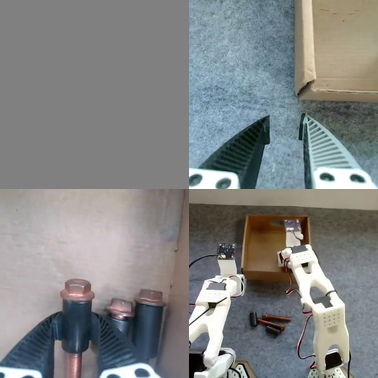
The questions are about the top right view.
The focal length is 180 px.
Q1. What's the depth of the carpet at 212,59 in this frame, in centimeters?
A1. 16 centimeters

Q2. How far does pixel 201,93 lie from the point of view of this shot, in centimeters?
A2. 16 centimeters

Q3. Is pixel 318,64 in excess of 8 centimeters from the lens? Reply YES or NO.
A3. YES

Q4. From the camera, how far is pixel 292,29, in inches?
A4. 7 inches

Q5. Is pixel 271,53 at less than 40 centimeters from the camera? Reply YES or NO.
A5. YES

